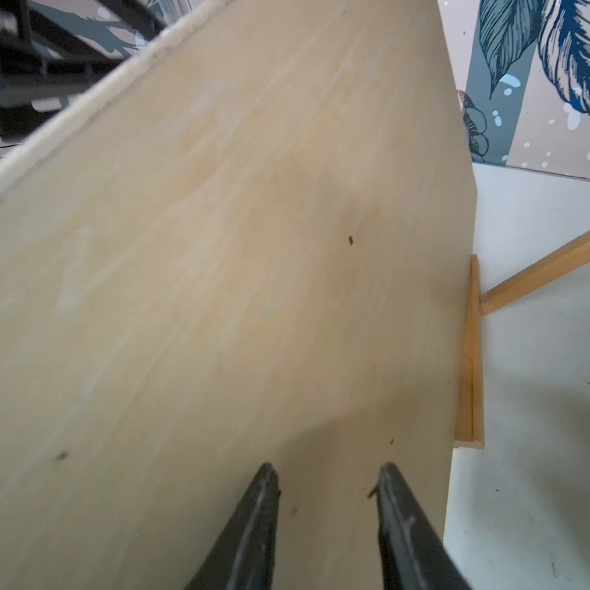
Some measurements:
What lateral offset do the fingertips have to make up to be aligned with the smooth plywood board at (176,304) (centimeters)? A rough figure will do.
Left by 4 cm

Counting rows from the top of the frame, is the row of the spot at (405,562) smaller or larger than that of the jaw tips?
Larger

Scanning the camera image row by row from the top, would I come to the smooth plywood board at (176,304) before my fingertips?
Yes

